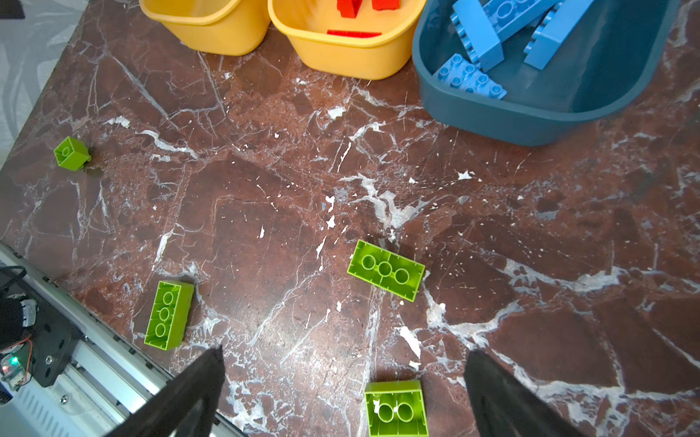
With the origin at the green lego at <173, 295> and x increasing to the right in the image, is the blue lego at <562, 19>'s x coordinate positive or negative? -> Positive.
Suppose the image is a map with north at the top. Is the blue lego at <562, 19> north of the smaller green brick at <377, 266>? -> Yes.
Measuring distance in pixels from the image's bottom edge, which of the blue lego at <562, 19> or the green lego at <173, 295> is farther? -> The blue lego.
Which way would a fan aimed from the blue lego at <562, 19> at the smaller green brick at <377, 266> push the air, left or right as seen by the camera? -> Left.
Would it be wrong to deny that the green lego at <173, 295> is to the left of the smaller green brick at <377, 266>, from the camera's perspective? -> Yes.
